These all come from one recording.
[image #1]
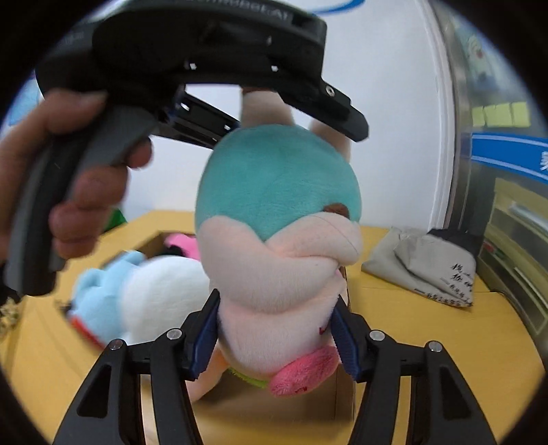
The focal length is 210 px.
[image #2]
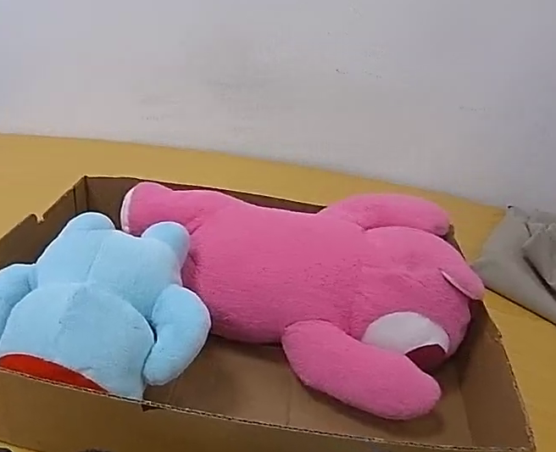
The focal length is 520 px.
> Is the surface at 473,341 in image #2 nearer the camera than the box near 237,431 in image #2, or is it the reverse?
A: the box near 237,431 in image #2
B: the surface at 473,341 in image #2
A: the box near 237,431 in image #2
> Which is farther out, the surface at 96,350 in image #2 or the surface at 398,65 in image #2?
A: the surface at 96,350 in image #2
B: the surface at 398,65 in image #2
B: the surface at 398,65 in image #2
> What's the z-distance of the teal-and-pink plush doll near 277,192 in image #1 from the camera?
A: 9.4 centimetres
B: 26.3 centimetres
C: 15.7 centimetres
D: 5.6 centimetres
A: 9.4 centimetres
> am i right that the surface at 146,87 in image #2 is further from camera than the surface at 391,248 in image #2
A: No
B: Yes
B: Yes
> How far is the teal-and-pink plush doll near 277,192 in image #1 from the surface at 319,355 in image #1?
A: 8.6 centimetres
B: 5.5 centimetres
A: 8.6 centimetres
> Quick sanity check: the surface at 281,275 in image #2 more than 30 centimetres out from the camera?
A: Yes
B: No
A: Yes
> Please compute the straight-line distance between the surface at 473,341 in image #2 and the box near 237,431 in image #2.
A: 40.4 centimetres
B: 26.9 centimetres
B: 26.9 centimetres
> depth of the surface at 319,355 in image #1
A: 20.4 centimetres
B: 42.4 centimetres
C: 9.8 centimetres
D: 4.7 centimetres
C: 9.8 centimetres
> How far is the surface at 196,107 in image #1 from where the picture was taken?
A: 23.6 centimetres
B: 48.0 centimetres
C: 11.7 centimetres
C: 11.7 centimetres
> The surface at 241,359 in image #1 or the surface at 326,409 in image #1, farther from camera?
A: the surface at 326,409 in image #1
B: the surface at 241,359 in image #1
A: the surface at 326,409 in image #1
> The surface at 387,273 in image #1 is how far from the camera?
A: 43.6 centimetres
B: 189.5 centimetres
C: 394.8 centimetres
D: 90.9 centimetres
A: 43.6 centimetres
